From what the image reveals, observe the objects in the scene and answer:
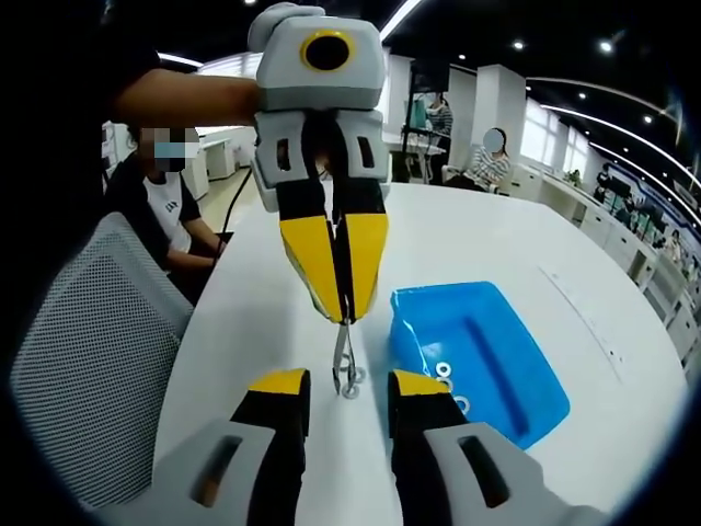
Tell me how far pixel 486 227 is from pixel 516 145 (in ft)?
14.19

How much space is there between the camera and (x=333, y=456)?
13.0 cm

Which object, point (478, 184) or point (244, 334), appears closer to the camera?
point (244, 334)

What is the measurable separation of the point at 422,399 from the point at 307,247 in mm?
78

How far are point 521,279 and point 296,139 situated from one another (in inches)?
15.29

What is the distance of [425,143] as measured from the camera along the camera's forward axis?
193.5 centimetres

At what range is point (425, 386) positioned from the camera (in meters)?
0.09

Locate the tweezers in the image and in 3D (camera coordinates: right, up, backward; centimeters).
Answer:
(347,363), at (-0.5, -8.7, -20.0)

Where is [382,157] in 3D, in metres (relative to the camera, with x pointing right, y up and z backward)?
(0.017, 0.063, -0.120)

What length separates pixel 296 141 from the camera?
0.368 ft

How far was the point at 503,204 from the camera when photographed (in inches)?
25.53

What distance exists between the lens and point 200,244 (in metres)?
0.71

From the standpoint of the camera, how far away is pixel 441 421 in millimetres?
62

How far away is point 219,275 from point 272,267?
0.08 meters

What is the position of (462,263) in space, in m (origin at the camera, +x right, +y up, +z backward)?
(0.177, 0.008, -0.345)

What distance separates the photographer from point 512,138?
2951 mm

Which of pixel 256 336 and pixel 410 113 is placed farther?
pixel 410 113
